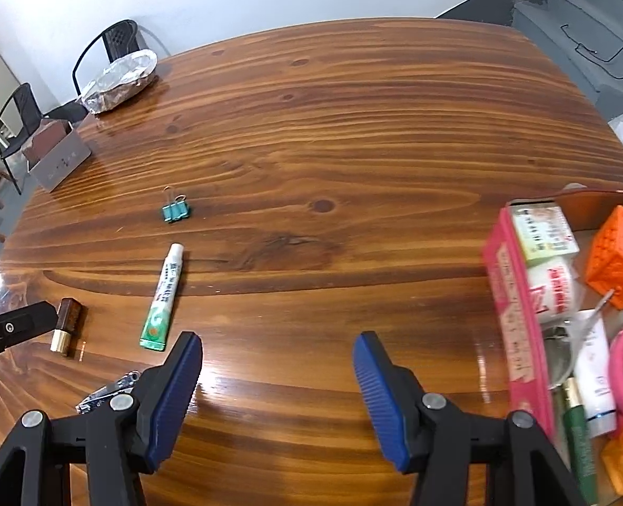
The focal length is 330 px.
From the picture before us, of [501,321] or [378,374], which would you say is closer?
[378,374]

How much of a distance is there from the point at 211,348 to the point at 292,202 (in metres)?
0.146

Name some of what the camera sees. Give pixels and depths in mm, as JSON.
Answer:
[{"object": "filled container", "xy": [515, 317], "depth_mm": 174}]

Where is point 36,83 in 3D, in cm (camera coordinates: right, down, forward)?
(-238.1, -154.5, 178.4)

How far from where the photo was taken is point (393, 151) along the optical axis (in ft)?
1.014

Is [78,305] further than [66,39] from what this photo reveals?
No

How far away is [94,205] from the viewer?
356 mm

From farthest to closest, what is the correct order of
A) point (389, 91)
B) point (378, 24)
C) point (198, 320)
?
point (378, 24) → point (389, 91) → point (198, 320)

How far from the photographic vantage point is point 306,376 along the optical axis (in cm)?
21.0

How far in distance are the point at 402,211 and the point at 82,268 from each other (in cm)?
34.0

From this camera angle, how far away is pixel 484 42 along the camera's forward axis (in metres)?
0.433

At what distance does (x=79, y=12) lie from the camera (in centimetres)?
131.3

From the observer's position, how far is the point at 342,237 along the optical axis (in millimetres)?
265

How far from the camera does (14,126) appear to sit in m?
1.817

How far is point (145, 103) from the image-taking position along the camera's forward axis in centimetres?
48.7

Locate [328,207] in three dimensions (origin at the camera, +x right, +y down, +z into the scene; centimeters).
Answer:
(1.6, -4.0, 28.4)

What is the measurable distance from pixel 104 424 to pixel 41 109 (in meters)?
3.451

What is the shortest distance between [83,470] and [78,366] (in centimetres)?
10.3
